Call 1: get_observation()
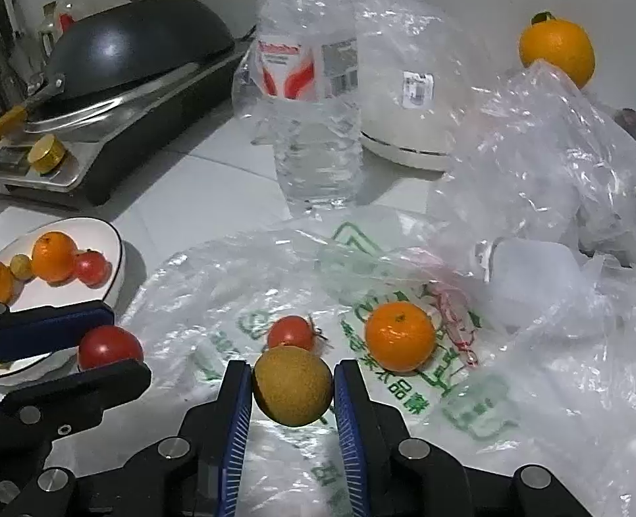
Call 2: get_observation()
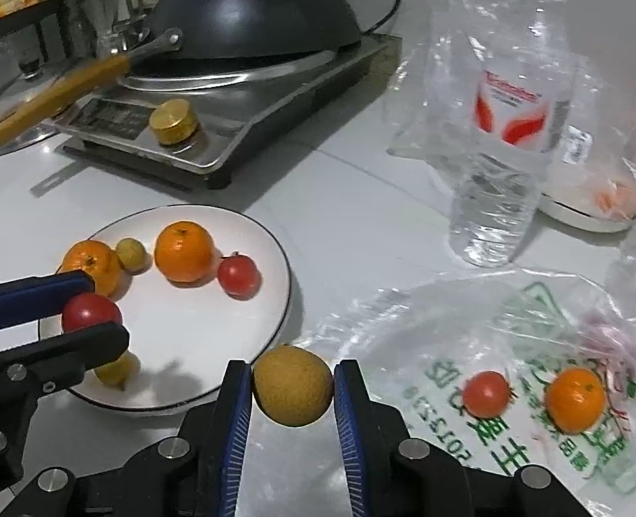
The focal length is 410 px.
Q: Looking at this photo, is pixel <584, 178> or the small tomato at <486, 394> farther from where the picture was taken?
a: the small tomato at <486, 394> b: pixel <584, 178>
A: b
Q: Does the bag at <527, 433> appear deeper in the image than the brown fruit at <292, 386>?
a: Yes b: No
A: a
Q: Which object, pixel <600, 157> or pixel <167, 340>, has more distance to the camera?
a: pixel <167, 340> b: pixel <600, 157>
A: b
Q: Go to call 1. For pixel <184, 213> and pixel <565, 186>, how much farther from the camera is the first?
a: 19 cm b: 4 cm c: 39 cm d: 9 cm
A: a
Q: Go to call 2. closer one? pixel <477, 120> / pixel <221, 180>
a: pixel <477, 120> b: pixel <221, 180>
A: a
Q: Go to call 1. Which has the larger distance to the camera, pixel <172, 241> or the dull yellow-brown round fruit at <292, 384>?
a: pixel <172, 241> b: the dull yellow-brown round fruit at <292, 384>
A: a
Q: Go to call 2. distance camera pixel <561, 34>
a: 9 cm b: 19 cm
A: b
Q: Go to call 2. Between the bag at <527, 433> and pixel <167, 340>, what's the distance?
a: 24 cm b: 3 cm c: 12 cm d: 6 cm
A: a
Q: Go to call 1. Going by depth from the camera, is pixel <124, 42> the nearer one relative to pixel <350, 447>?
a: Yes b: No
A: b
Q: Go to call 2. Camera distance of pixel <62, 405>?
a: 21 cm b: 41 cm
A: a
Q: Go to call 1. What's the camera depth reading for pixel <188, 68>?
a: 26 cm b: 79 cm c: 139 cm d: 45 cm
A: d
